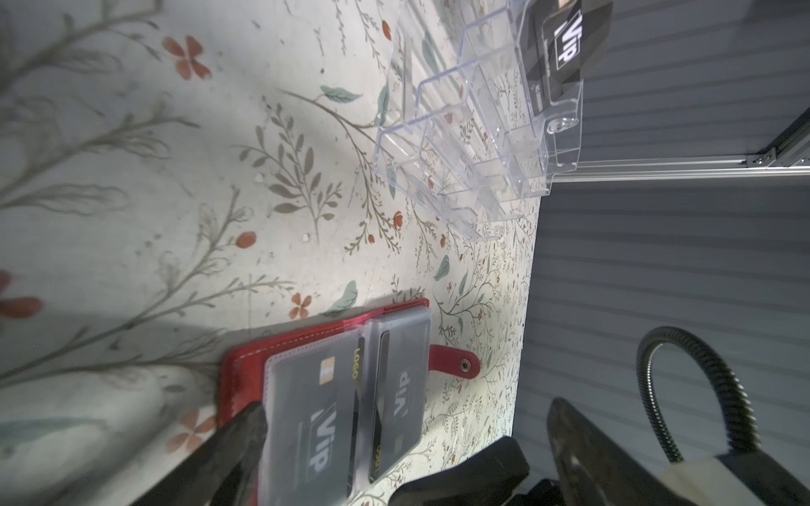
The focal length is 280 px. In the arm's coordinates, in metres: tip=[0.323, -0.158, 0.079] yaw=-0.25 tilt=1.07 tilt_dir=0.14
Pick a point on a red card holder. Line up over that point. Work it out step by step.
Red card holder: pixel (245, 364)
Going straight down, the gripper lands at: (303, 372)
Gap right in the image ≈ -0.020 m
Gap up in the image ≈ 0.011 m
Image right, in the arm's axes = (cos(yaw), sin(yaw)) = (cos(-0.25), sin(-0.25)) = (0.969, -0.247)
Image up, in the arm's axes = (-sin(yaw), cos(yaw)) = (0.247, 0.969)
Move = gap right × image right + gap up × image up = -0.020 × (0.969, -0.247) + 0.011 × (0.247, 0.969) = (-0.017, 0.016) m
Goal = tip + move = (0.323, -0.158) + (-0.017, 0.016) = (0.306, -0.142) m
Distance to move = √((-0.017)² + 0.016²) = 0.023 m
Lined up before the move (within 0.02 m)? 0.023 ≥ 0.02, so no
